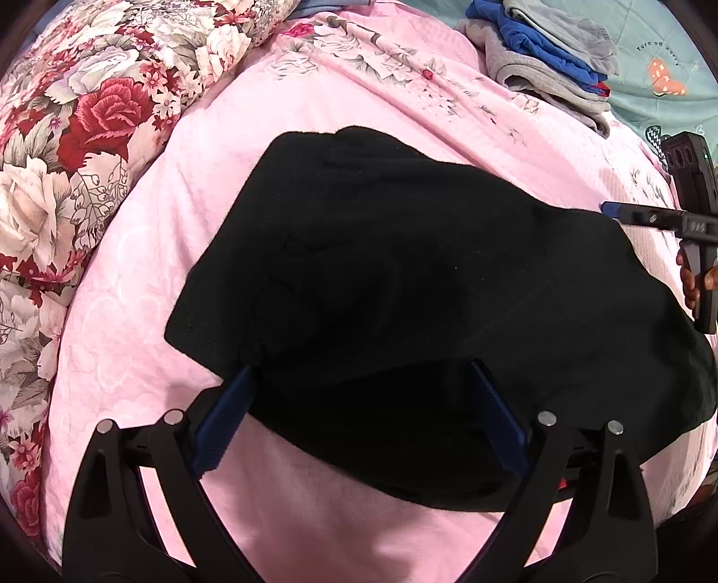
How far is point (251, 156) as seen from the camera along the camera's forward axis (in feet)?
0.542

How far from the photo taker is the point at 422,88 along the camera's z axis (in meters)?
0.226

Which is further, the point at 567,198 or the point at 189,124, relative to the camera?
the point at 567,198

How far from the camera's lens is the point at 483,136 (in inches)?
8.34

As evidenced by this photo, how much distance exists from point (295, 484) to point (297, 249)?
3.96 inches

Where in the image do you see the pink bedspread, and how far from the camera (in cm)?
(314,108), 19.2 cm

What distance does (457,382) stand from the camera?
9.7cm

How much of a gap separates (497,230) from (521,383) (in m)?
0.072

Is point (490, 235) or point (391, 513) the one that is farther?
point (490, 235)

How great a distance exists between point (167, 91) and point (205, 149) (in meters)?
0.065

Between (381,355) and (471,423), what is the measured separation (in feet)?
0.152

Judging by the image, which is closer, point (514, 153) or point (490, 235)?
point (490, 235)

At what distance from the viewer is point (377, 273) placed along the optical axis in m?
0.108

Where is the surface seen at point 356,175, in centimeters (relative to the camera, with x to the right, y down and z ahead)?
(-0.2, -5.2, 12.3)

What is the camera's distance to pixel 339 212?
11.6cm

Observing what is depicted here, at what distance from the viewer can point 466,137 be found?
0.672ft

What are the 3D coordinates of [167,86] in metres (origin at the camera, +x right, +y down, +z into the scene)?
(-0.145, -0.150, 0.128)

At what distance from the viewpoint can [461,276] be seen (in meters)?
0.111
